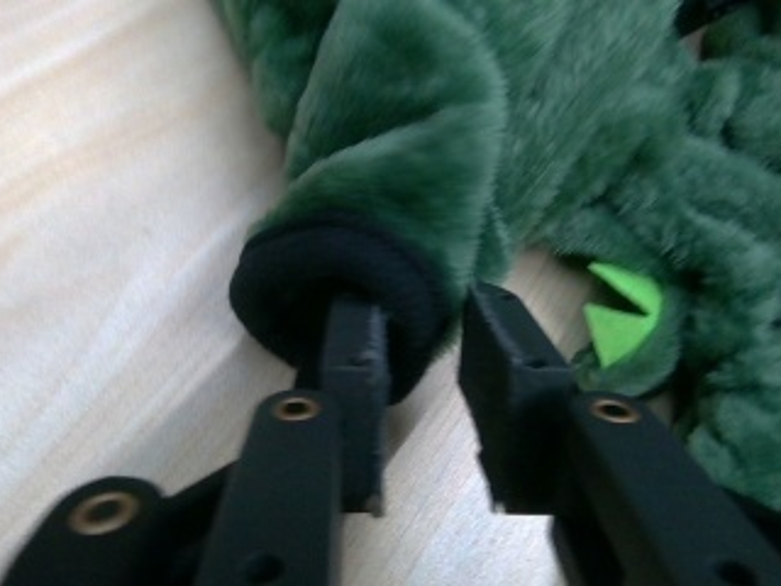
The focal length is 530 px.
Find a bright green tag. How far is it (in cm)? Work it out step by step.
Pixel: (621, 321)
Edges: (584, 314), (662, 314)
Size in pixels = 662 - 584 = 78 px
Real size ≈ 1.8 cm
Depth = focal length · real size / size in pixels = 530 · 1.8 / 78 = 12.2 cm
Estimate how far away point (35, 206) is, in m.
0.120
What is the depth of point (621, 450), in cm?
6.1
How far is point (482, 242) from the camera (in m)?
0.107
